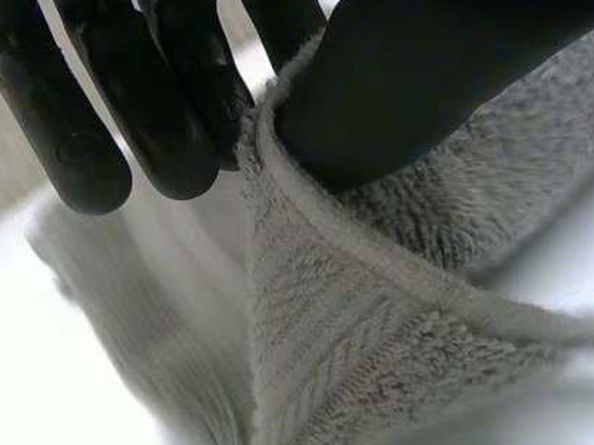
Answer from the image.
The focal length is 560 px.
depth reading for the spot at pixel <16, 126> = 0.596 m
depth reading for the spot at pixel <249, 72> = 0.598 m
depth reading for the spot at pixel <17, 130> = 0.598 m
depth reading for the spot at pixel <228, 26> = 0.669 m
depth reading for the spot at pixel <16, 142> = 0.600 m
